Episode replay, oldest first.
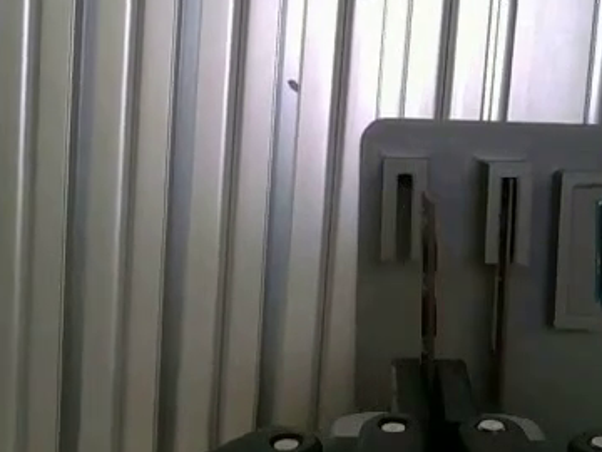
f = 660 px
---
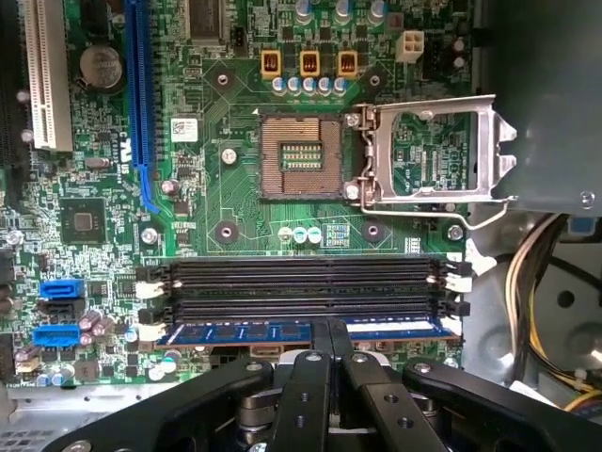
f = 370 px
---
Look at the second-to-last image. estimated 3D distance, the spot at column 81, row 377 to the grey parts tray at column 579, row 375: 20 cm.
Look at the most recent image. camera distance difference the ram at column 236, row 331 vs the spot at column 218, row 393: 8 cm.
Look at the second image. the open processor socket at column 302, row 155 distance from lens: 19 cm.
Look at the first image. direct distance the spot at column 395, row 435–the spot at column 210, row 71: 18 cm.
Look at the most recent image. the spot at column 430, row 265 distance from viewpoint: 19 cm.
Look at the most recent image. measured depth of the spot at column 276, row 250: 19 cm.
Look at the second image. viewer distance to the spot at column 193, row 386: 10 cm.
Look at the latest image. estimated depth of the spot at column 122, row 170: 18 cm.
